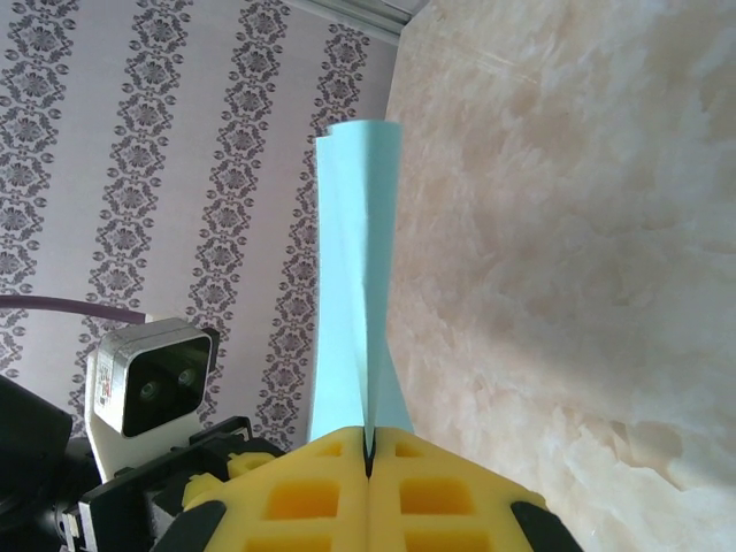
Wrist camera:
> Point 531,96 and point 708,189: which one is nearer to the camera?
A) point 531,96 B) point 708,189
B)
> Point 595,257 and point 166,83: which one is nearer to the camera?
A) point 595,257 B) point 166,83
A)
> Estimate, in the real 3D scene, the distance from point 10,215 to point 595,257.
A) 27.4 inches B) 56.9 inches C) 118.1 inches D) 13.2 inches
A)
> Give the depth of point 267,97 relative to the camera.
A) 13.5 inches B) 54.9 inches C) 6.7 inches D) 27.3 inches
D)
